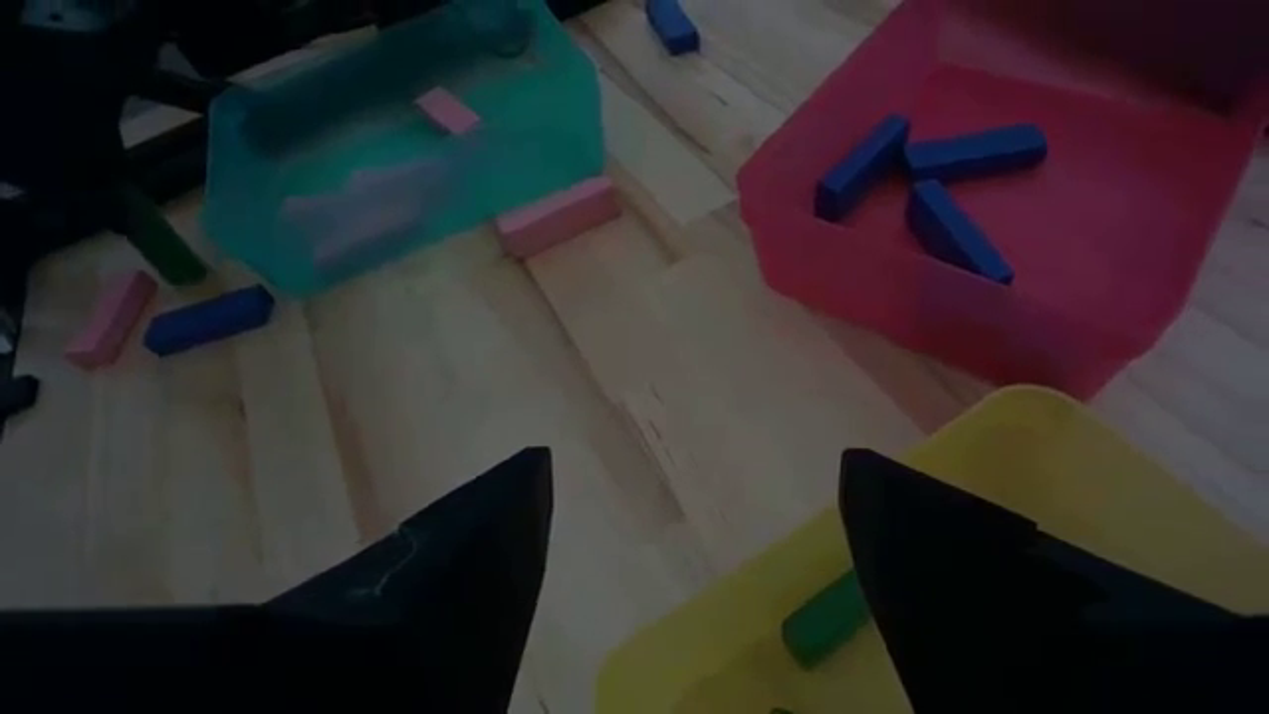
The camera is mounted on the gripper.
Question: Guess how far the pink block at (583, 207) is from the lens.
[A] 15.8 inches
[B] 30.3 inches
[C] 111.6 inches
[D] 58.1 inches
Answer: A

Question: Could you check which is nearer to the camera, the red tray at (1099, 221) or the blue block at (219, 318)?
[A] the blue block
[B] the red tray
Answer: B

Question: Width across the pink block at (583, 207), please.
[A] 6.7 inches
[B] 3.7 inches
[C] 2.1 inches
[D] 1.1 inches
Answer: D

Question: What's your best estimate of how long the pink block at (583, 207) is?
[A] 3.0 inches
[B] 1.6 inches
[C] 0.9 inches
[D] 0.5 inches
Answer: A

Question: Roughly how far is the pink block at (583, 207) from the blue block at (219, 318) in the actual scene?
[A] 17.5 inches
[B] 9.6 inches
[C] 32.0 inches
[D] 5.2 inches
Answer: B

